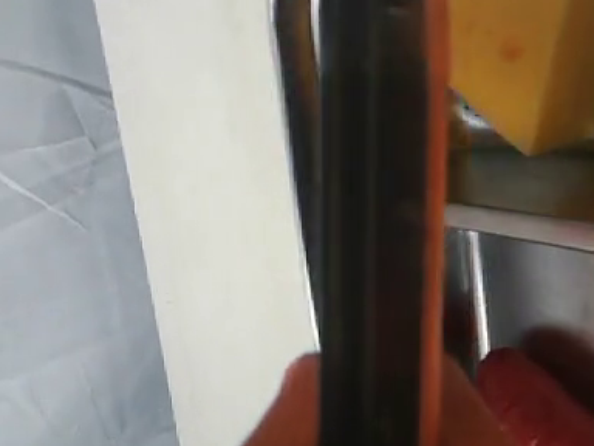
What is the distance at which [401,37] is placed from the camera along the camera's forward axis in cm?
6.8

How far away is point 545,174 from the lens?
210mm

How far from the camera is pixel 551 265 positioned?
242mm

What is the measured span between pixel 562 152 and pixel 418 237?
0.547ft

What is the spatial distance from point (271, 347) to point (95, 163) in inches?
9.32

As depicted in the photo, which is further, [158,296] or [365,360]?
[158,296]

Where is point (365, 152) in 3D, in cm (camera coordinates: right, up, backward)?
(0.6, 0.7, -7.0)

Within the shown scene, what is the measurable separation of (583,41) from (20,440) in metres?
0.525

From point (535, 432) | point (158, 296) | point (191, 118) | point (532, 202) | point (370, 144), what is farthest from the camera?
point (158, 296)

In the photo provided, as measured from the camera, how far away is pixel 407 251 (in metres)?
0.071

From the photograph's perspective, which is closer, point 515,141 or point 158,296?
point 515,141

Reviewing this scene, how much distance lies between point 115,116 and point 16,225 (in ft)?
0.341

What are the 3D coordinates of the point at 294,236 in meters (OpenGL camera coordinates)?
(-0.001, -0.006, -0.371)

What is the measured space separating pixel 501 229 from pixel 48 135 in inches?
17.02

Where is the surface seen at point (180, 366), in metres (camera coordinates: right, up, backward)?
(-0.080, -0.099, -0.538)

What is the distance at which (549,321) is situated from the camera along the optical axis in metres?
0.249

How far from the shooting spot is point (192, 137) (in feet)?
1.426

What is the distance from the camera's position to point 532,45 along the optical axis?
190mm

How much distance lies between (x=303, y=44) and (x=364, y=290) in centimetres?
17.0

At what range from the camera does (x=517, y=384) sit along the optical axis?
0.799 ft

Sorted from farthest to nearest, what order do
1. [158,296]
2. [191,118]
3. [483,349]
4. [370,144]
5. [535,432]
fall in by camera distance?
[158,296] > [191,118] > [483,349] > [535,432] > [370,144]

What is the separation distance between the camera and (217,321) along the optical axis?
0.470 meters
